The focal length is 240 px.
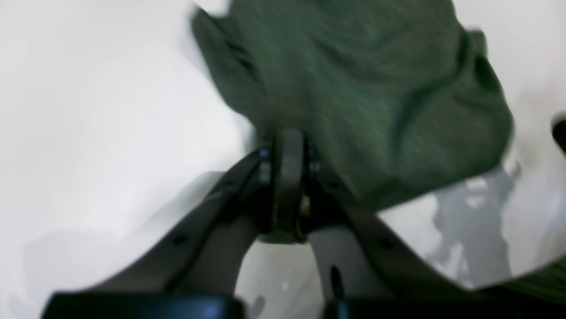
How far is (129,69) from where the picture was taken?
171 mm

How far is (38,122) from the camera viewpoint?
0.155 metres

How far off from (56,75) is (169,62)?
2.81 inches

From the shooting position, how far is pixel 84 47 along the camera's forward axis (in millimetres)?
163

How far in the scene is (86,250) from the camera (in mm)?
164

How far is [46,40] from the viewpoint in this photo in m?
0.156

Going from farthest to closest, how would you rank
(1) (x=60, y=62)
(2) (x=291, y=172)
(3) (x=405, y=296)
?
(1) (x=60, y=62)
(2) (x=291, y=172)
(3) (x=405, y=296)

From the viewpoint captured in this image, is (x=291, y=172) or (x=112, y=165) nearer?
(x=291, y=172)

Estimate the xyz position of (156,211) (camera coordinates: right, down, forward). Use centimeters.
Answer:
(-9.7, 3.6, 17.7)

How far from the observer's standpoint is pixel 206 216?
0.227ft

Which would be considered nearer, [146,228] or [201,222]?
[201,222]

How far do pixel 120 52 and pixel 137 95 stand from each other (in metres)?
0.032

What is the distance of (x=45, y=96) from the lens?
15.6 cm

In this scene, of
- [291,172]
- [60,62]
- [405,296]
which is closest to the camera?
[405,296]

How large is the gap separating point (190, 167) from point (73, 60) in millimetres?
104

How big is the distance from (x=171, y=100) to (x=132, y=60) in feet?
0.123

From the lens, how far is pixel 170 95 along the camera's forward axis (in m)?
0.179

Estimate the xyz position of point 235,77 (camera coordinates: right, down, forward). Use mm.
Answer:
(-38, -62, 176)

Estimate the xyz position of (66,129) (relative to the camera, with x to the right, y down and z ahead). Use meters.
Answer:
(-0.149, -0.022, 0.160)

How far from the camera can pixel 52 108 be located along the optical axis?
15.7 cm

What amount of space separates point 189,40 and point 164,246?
0.567 feet

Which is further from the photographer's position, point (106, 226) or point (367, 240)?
point (106, 226)
